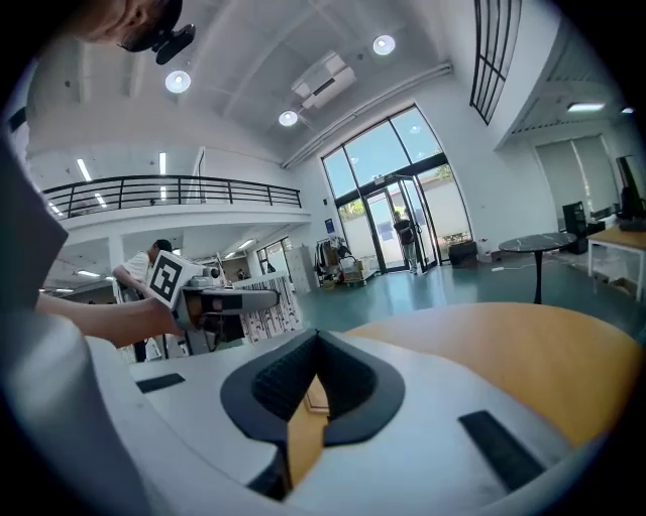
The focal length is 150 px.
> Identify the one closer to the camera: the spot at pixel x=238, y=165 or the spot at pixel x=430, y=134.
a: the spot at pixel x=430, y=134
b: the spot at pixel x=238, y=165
a
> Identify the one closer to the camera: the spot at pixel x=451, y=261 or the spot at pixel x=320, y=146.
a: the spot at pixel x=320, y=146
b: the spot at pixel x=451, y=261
b
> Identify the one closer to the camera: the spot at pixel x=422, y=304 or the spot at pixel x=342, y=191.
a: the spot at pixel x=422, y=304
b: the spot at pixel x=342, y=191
a
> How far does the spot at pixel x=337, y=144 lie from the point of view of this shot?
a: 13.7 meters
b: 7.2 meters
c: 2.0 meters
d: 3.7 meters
d
